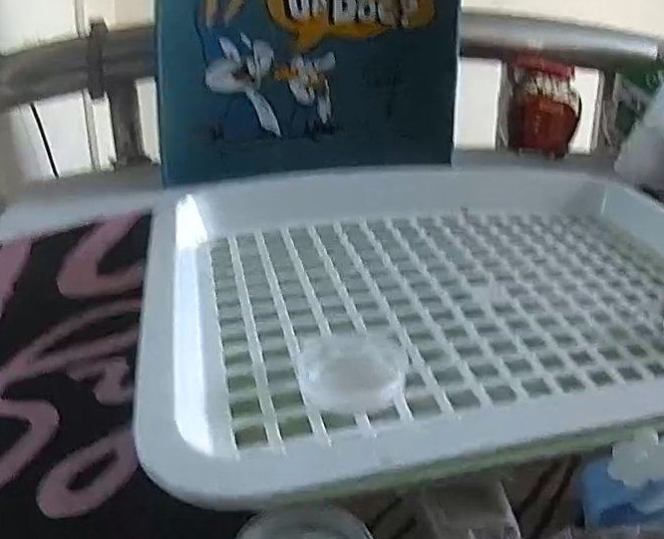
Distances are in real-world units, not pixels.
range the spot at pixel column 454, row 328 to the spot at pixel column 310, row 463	13 cm
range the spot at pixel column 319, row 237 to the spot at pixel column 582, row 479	22 cm
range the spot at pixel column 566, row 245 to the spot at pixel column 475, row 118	131 cm
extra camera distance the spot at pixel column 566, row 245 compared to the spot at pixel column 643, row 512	20 cm
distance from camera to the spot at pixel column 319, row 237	36 cm
